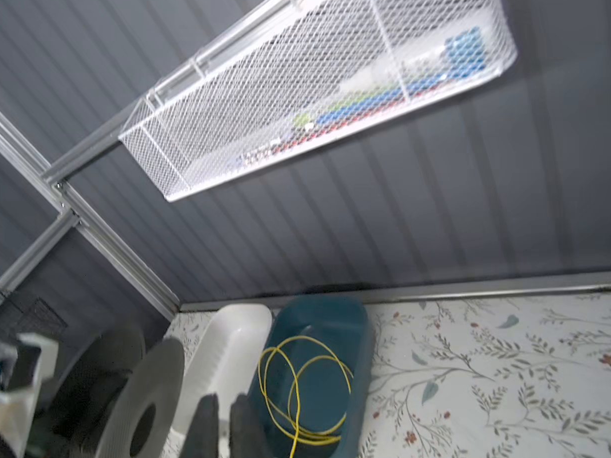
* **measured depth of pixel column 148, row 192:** 64.0 centimetres
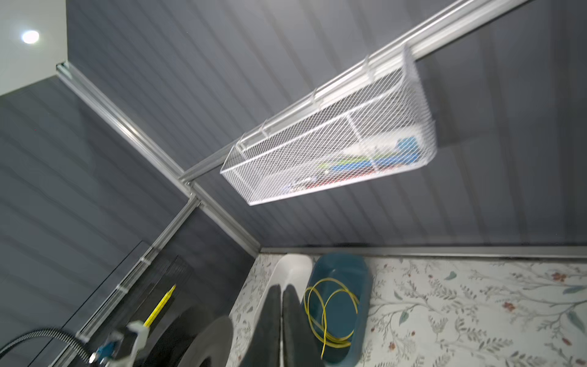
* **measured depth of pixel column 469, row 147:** 34.6 centimetres
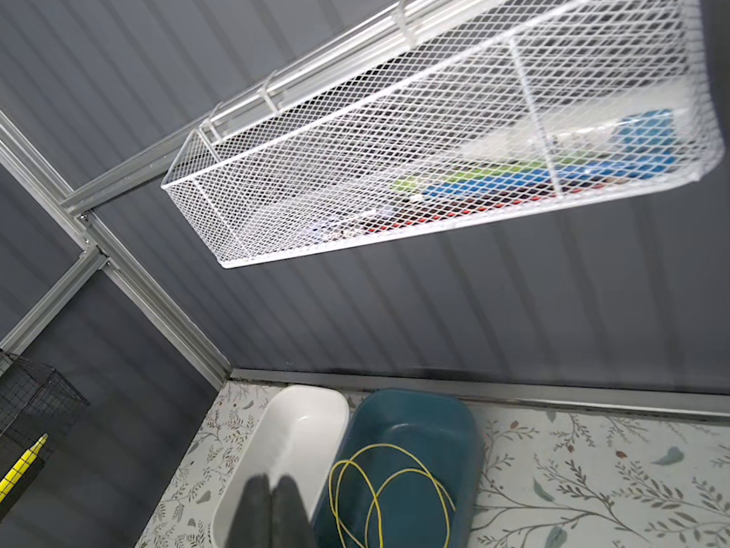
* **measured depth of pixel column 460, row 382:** 67.2 centimetres
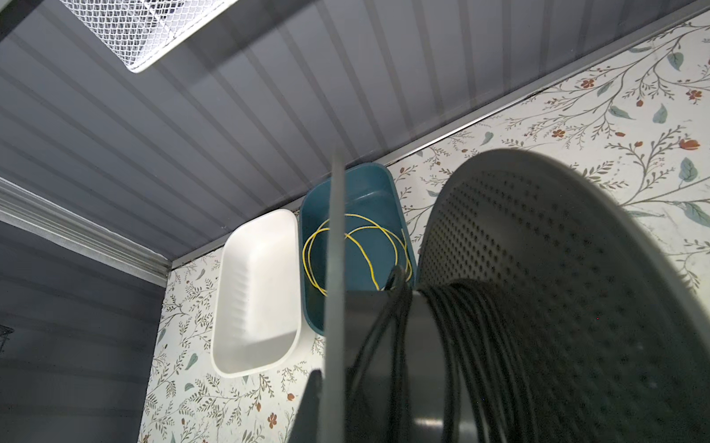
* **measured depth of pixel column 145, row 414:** 51.5 centimetres
